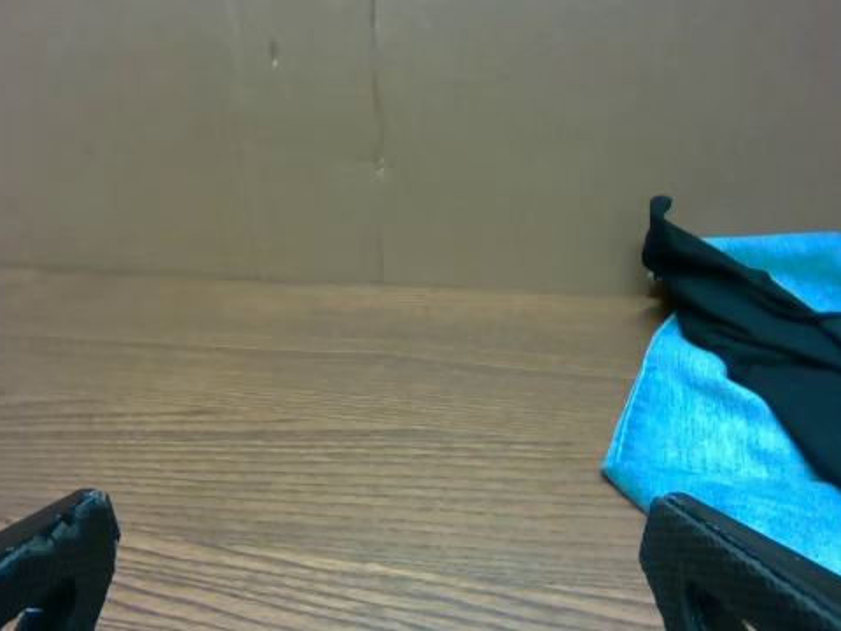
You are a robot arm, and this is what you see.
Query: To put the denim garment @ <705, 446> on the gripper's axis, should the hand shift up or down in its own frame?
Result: Down
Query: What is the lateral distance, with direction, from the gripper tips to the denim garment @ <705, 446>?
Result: 21.4 cm to the right
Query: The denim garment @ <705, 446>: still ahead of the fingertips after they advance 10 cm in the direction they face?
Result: Yep
